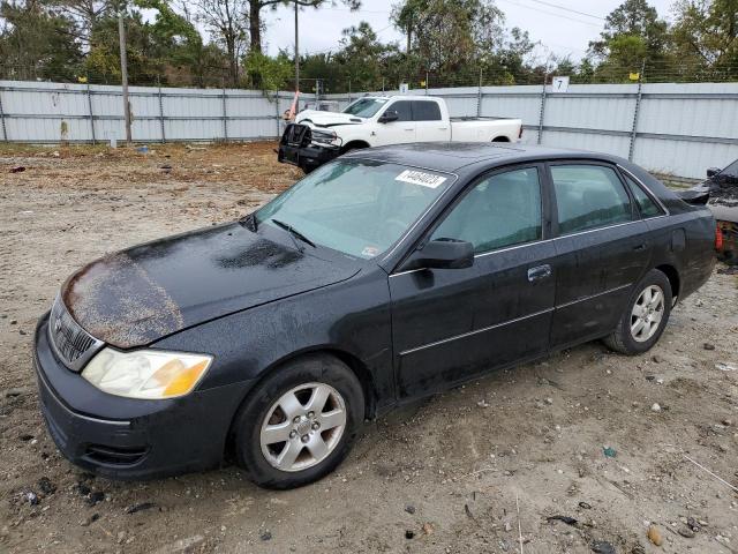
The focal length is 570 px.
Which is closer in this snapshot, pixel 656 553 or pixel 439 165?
pixel 656 553

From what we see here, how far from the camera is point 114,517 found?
2590mm

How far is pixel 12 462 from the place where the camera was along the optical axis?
2.92m

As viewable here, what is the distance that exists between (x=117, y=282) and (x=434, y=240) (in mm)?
1658

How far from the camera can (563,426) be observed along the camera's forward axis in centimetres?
346

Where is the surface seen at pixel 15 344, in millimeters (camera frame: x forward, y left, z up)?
(4250, 2638, -503)

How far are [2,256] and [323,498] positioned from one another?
18.9ft

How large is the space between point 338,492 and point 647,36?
45.8m

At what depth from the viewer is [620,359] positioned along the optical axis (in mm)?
4352

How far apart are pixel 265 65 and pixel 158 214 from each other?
1884cm

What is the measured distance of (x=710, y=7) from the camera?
26656 mm

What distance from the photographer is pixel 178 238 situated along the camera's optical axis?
3.62 metres

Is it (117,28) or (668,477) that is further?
(117,28)

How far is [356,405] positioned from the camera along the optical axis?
9.31 feet

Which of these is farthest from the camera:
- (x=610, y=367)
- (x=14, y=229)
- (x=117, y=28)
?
(x=117, y=28)

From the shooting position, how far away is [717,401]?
3814 mm

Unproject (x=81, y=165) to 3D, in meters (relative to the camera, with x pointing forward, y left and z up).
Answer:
(15.72, 7.94, 3.07)

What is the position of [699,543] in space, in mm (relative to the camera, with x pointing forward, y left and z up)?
(2555, -1482, -1192)

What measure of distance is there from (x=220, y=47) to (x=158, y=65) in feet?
10.7

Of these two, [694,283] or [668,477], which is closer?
[668,477]

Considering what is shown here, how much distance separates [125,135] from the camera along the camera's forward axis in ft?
72.6

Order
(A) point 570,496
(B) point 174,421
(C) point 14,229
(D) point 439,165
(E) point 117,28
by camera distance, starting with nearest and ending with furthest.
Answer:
1. (B) point 174,421
2. (A) point 570,496
3. (D) point 439,165
4. (C) point 14,229
5. (E) point 117,28

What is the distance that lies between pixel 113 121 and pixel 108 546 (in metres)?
22.4
